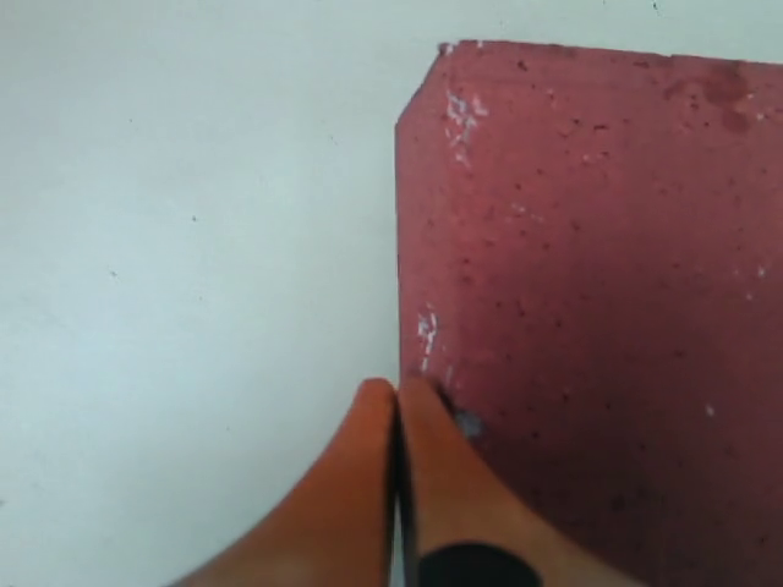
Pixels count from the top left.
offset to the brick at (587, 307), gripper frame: 4 centimeters to the right, 2 centimeters up, 0 centimeters forward
